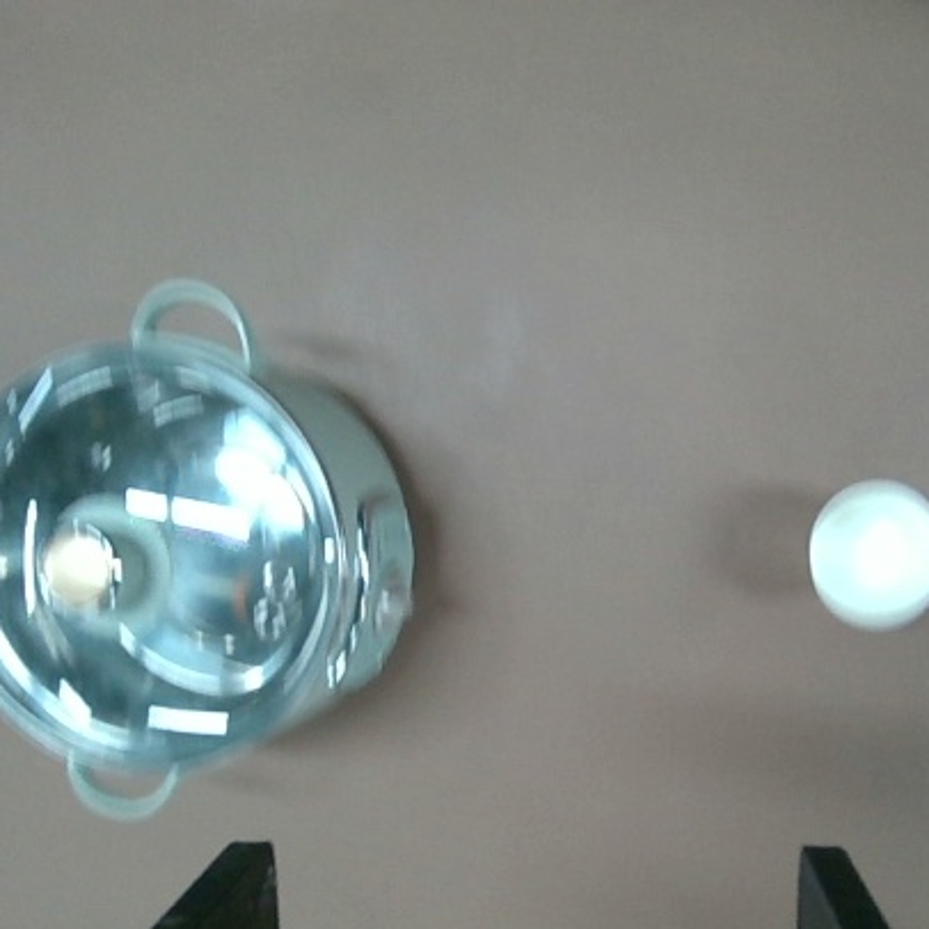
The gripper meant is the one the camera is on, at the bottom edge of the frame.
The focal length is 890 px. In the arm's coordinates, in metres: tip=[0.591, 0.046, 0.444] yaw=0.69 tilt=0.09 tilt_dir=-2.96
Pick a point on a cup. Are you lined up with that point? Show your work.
Cup: at (877, 554)
Spot straight below the gripper: (631, 619)
Error right in the picture ≈ 0.151 m
Error up in the picture ≈ 0.044 m
Picture right, in the arm's axes = (cos(yaw), sin(yaw)) = (cos(0.69), sin(0.69)) = (0.771, 0.637)
Picture up, in the arm's axes = (-sin(yaw), cos(yaw)) = (-0.637, 0.771)
Move = error right × picture right + error up × picture up = 0.151 × (0.771, 0.637) + 0.044 × (-0.637, 0.771) = (0.088, 0.130) m
Target = tip + move = (0.591, 0.046) + (0.088, 0.130) = (0.679, 0.176) m
Length of the move = √(0.088² + 0.130²) = 0.157 m
Lined up (within 0.02 m)? 0.157 ≥ 0.02, so no
